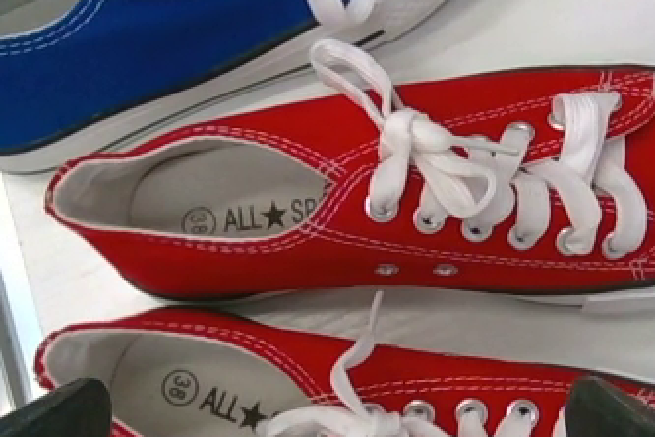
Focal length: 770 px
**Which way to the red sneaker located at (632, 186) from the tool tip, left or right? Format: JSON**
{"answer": "right"}

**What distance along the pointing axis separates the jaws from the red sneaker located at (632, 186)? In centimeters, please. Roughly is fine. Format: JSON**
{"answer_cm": 10}

